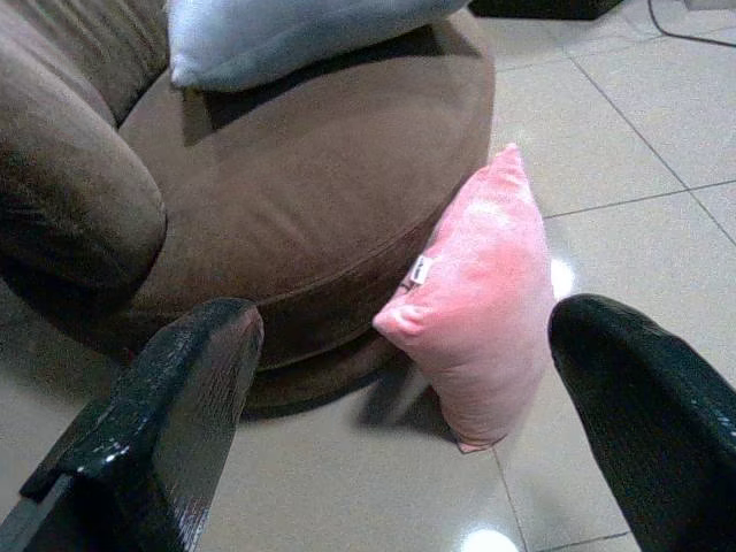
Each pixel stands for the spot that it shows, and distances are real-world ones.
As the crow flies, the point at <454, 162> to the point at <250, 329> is 20.5 inches.
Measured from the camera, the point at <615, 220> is 37.9 inches away.
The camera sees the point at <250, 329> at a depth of 3.9 inches.
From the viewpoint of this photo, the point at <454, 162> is 22.8 inches away.
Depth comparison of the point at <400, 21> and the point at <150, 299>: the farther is the point at <400, 21>.
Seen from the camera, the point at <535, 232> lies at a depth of 22.4 inches.
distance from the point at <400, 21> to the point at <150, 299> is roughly 17.9 inches
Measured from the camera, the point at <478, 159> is 24.4 inches away.
